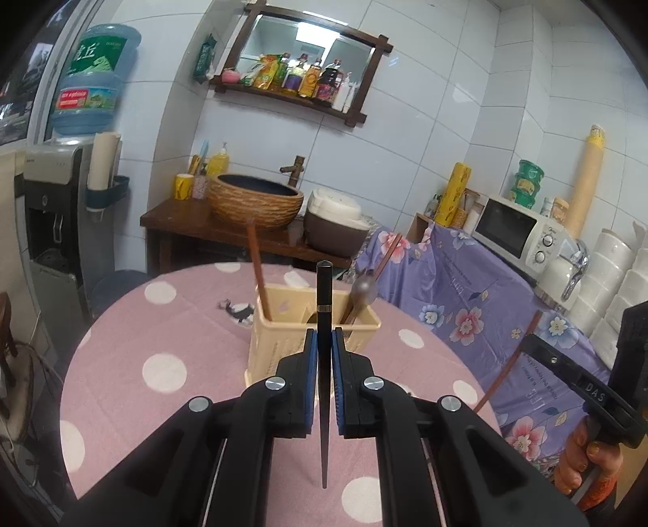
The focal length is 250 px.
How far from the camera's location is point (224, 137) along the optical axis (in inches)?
39.31

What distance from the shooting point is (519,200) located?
846mm

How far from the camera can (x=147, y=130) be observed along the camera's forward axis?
1.928 feet

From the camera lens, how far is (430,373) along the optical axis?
1.508 feet

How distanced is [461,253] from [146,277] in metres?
1.332

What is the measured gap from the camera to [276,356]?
0.258 metres

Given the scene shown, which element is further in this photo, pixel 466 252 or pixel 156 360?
pixel 466 252

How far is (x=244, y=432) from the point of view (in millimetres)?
51

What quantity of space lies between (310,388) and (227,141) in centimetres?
123.7

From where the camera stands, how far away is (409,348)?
0.522 metres

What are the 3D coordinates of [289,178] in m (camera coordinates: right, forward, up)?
(-0.174, 1.168, 0.467)

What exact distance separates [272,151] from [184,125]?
0.450m

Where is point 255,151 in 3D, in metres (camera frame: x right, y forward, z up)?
(-0.335, 1.064, 0.582)

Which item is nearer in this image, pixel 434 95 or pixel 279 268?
pixel 279 268

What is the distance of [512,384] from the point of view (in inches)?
22.50

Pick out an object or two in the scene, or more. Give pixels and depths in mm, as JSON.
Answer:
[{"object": "beige utensil holder", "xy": [275, 344], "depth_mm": 247}, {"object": "pink dotted table", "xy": [162, 324], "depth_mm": 351}, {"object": "black chopstick", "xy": [324, 300], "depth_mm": 109}]

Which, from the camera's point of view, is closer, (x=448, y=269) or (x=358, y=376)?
(x=358, y=376)

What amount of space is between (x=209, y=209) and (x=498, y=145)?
4.901 ft
